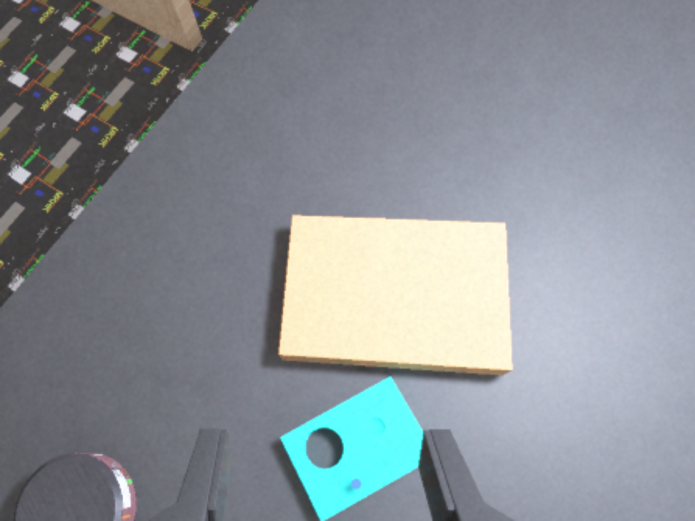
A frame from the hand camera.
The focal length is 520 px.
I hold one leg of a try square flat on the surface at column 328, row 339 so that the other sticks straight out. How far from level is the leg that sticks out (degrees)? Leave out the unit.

90

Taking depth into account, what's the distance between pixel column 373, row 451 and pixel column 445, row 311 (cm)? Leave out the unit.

12

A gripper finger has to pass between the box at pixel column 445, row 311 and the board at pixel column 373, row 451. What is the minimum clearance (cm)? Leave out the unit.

1

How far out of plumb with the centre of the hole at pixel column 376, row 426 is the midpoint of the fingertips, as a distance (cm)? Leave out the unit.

3

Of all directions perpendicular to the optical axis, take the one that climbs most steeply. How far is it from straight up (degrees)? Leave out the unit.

69

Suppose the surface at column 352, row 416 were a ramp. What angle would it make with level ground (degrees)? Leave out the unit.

0

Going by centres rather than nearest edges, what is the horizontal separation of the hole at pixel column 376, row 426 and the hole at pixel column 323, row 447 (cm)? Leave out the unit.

4

